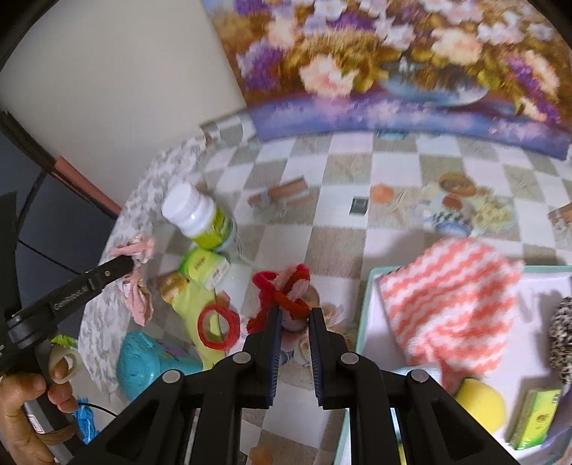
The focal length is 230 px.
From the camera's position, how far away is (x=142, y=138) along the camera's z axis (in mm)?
645

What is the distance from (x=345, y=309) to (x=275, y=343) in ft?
0.489

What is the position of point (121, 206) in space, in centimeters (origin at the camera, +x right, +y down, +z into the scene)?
(-115.3, -20.9, 131.3)

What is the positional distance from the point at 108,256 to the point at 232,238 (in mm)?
459

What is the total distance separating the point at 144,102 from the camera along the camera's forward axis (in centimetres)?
49.6

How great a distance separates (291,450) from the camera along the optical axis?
0.510ft

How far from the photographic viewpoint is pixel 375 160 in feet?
0.949

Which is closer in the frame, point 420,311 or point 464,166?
point 420,311

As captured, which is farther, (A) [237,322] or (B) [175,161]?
(B) [175,161]

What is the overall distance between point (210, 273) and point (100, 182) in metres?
1.360

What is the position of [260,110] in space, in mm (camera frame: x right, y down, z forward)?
(-45, -214, 361)

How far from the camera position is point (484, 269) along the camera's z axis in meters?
0.138

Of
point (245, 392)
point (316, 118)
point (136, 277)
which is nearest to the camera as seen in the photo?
point (245, 392)

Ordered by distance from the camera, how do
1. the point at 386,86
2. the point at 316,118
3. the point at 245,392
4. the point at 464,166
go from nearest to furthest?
the point at 245,392 → the point at 464,166 → the point at 386,86 → the point at 316,118

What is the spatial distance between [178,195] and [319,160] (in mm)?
202

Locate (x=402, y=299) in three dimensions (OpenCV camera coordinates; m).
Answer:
(0.105, 0.059, 0.181)

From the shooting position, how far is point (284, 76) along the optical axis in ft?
0.990

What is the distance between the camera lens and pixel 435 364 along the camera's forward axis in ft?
0.402

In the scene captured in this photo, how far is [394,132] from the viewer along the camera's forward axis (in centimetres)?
30.2

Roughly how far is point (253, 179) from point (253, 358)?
0.326m

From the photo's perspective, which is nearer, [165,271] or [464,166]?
[464,166]

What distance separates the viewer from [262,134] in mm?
399

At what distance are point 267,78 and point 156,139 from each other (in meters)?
0.518
